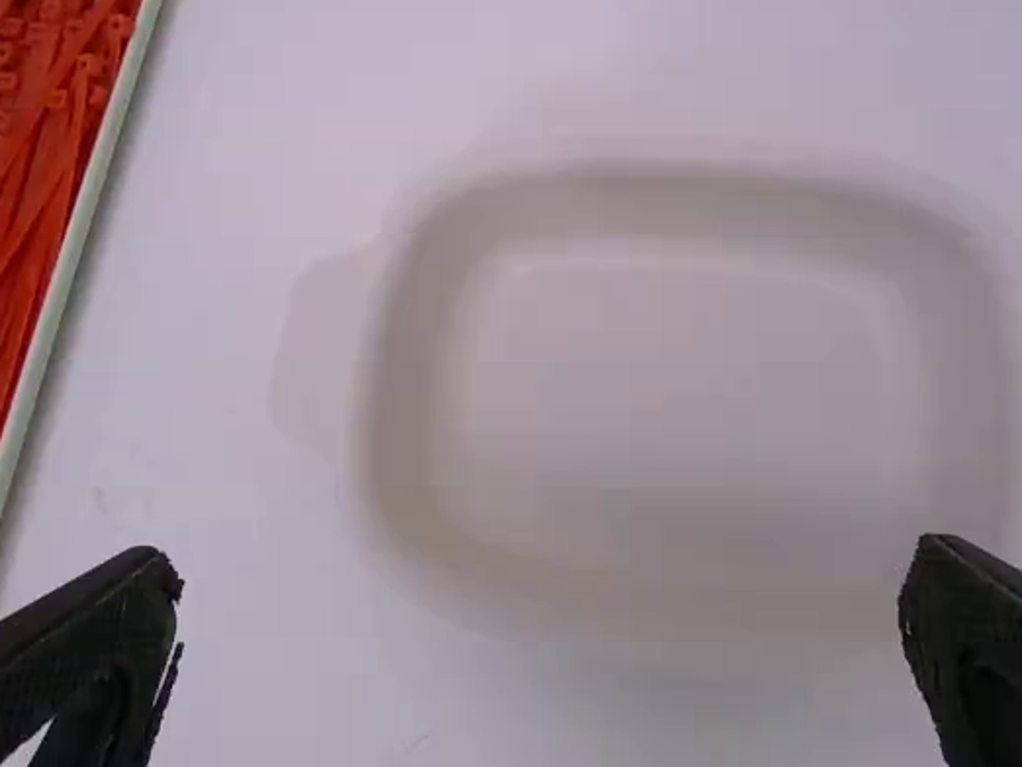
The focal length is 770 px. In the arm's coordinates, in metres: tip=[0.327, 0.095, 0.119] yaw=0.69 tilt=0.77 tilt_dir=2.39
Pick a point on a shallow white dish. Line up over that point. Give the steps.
Shallow white dish: pixel (684, 384)
Going straight down, the gripper lands at: (606, 568)
Offset right in the image ≈ 0.028 m
Offset up in the image ≈ 0.057 m
Image right, in the arm's axes = (cos(yaw), sin(yaw)) = (cos(0.69), sin(0.69)) = (0.771, 0.637)
Image up, in the arm's axes = (-sin(yaw), cos(yaw)) = (-0.637, 0.771)
Move = offset right × image right + offset up × image up = 0.028 × (0.771, 0.637) + 0.057 × (-0.637, 0.771) = (-0.015, 0.062) m
New position = tip + move = (0.327, 0.095) + (-0.015, 0.062) = (0.312, 0.157) m
Distance to move = √((-0.015)² + 0.062²) = 0.064 m
Lined up before moving (within 0.02 m)? 0.064 ≥ 0.02, so no
